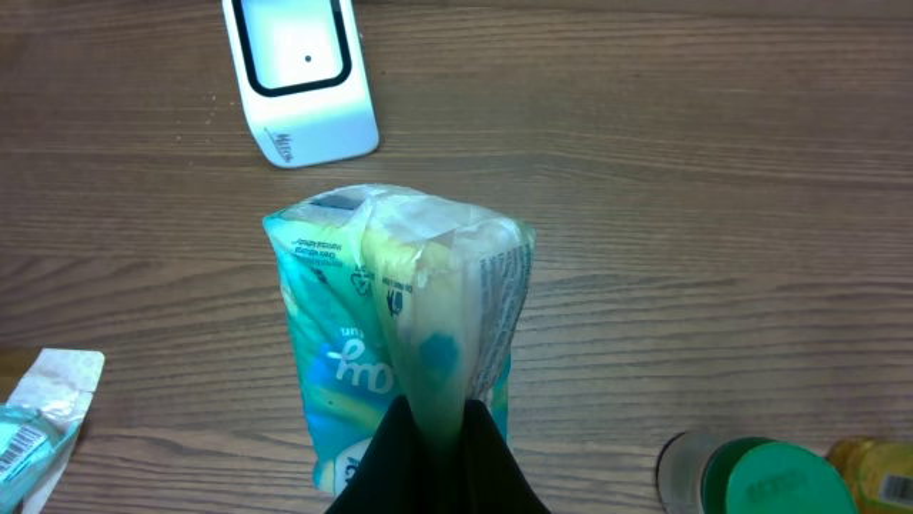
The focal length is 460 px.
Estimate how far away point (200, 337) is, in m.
0.332
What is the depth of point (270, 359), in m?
0.328
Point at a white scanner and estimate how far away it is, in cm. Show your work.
Position in the image: (293, 36)
Opposite edges: (240, 88), (363, 64)
Apparent span = sqrt((363 - 240)^2 + (88 - 64)^2) = 125 px
Real span: about 8.7 cm
Depth = focal length * real span / apparent span = 460 * 8.7 / 125 = 32.0 cm
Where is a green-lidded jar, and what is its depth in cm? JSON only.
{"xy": [723, 476], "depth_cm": 23.6}
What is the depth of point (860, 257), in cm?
35.2
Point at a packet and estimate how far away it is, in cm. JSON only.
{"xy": [363, 306], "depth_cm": 9.5}
